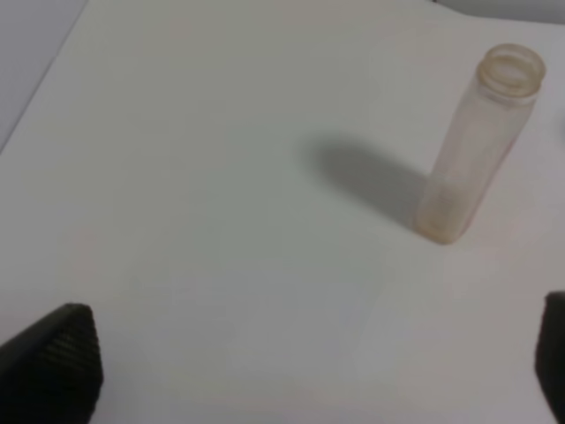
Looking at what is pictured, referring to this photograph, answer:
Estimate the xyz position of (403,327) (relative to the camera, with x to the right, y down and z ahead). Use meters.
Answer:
(0.075, 0.072, 0.330)

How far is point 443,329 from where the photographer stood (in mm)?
330

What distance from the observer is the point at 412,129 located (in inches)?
17.80

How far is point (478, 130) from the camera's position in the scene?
1.018ft

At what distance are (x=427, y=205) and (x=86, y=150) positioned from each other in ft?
0.863

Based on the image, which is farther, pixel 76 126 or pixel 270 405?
pixel 76 126

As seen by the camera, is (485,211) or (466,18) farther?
(466,18)

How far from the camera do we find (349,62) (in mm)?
508

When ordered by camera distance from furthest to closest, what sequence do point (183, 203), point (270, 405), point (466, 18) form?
point (466, 18) → point (183, 203) → point (270, 405)

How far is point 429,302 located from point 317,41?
29.6 cm

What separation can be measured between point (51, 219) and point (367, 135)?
251 millimetres

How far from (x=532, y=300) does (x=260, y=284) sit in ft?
0.570

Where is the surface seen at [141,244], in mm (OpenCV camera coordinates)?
(-95, 24, 366)

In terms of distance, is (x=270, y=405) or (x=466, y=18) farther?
(x=466, y=18)

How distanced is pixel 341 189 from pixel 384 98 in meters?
0.119

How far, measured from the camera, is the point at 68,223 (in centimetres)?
37.7

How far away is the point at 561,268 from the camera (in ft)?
1.191

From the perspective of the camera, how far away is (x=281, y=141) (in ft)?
1.438

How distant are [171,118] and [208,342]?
0.688ft

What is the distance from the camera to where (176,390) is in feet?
0.985

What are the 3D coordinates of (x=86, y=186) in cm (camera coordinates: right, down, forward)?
(-14.5, -1.6, 40.0)

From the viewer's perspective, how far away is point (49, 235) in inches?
14.55

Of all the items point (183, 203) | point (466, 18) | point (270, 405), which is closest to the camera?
point (270, 405)
